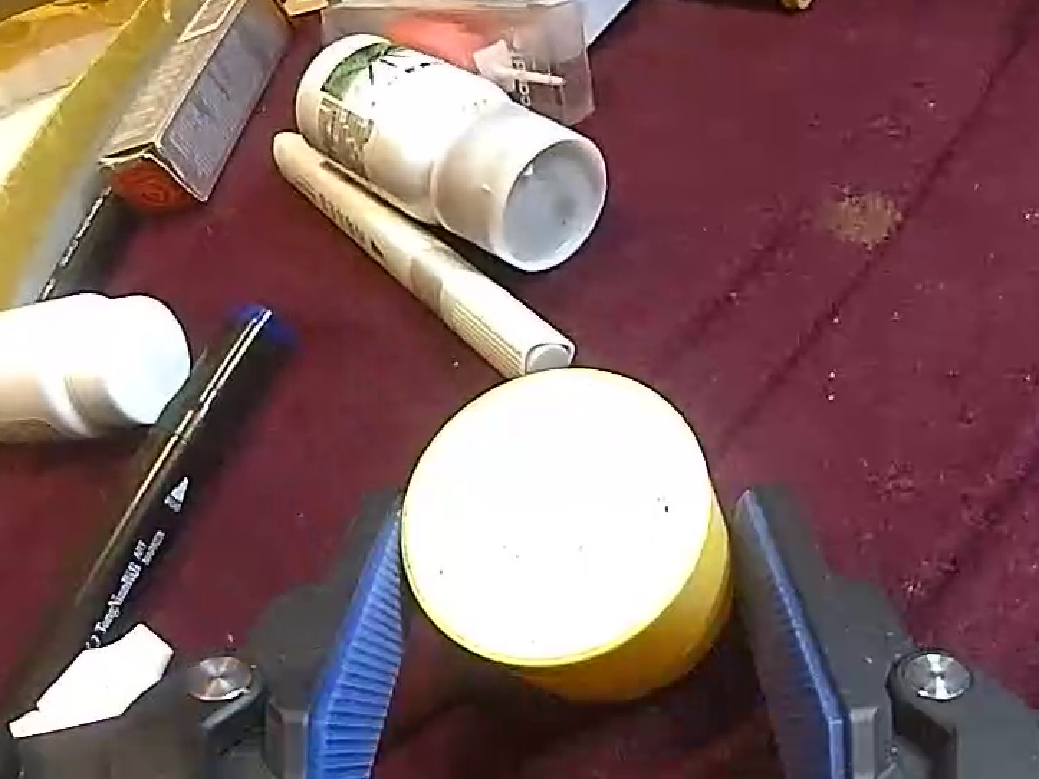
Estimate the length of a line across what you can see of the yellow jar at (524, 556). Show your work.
Physical size ≈ 3.7 cm
Opposite edges: (411, 595), (714, 491)
Apparent size = √((714 - 411)² + (595 - 491)²) = 320 px
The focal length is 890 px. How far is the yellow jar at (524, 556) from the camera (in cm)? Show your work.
Distance = focal length · physical size / apparent size = 890 · 3.7 / 320 = 10.3 cm
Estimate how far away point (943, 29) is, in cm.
18.1
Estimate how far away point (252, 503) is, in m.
0.165
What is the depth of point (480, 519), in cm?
10.2
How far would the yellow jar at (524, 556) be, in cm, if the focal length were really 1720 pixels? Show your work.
Distance = focal length · physical size / apparent size = 1720 · 3.7 / 320 = 19.9 cm
